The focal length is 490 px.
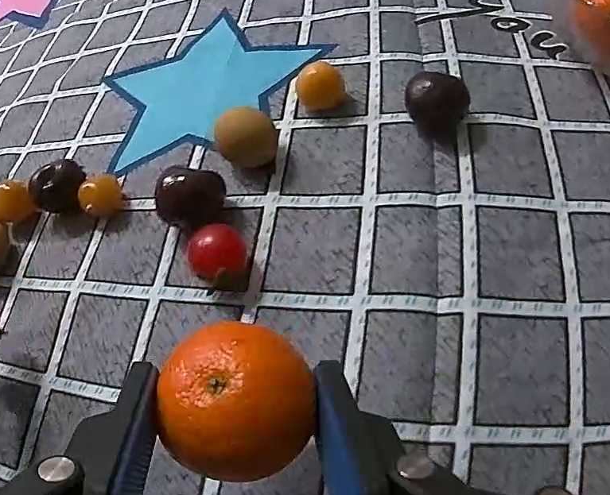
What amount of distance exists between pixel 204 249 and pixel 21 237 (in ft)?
0.375

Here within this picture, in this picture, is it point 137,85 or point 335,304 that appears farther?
point 137,85

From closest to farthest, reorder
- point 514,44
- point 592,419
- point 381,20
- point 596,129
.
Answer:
point 592,419
point 596,129
point 514,44
point 381,20

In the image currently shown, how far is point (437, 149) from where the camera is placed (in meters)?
0.196

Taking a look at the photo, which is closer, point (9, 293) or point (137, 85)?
point (9, 293)

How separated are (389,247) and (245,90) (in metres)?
0.115

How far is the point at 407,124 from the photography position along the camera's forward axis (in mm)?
204

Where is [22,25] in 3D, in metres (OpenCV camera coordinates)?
(-0.242, -0.201, 0.348)

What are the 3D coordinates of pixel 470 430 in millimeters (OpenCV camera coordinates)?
(53, 56, 140)

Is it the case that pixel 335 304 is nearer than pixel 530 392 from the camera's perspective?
No

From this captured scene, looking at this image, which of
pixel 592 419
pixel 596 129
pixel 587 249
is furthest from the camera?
pixel 596 129

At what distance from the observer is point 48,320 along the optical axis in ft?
0.612

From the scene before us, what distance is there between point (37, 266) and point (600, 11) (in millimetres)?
277

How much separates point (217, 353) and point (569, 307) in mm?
123

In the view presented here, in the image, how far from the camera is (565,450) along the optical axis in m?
0.130

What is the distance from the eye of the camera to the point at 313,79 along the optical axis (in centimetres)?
20.7

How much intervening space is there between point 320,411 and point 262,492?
57 millimetres

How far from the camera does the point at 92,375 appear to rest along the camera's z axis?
0.560 ft

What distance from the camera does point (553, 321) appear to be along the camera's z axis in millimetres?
152

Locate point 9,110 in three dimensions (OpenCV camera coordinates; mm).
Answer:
(-194, -94, 275)

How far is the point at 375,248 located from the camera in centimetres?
17.8

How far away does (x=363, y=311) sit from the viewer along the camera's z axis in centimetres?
16.6

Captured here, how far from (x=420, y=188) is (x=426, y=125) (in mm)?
28
